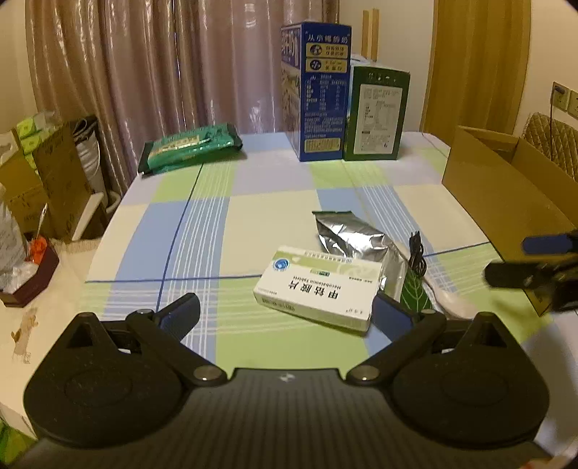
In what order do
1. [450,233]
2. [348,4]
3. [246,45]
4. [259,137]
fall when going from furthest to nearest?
[246,45] → [348,4] → [259,137] → [450,233]

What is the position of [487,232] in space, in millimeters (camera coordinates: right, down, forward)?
(332, 2, 357)

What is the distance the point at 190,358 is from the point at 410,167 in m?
0.58

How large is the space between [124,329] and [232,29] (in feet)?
4.81

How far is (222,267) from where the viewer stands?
1.066 ft

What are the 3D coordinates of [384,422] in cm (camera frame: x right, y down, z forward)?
(2.0, 4.0, 4.3)

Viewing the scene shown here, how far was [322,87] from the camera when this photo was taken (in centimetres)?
43.7

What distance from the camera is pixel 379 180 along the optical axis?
0.48 meters

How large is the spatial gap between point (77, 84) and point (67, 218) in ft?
2.78

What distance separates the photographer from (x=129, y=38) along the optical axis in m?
0.93

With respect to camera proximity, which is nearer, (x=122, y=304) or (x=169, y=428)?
(x=169, y=428)

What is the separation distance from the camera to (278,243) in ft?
1.18

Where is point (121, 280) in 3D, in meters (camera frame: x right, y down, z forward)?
(-0.217, 0.064, 0.301)

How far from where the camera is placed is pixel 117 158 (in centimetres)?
128.1

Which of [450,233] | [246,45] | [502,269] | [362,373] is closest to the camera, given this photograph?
[362,373]

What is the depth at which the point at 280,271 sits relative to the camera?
0.939 ft

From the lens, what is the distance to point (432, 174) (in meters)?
0.51

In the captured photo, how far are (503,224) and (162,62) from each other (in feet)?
4.89

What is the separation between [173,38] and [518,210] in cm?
145.9

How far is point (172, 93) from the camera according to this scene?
46.13 inches

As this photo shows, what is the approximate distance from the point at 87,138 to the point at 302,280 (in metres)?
1.34

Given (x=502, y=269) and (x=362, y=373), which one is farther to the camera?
(x=502, y=269)

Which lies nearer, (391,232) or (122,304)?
(122,304)
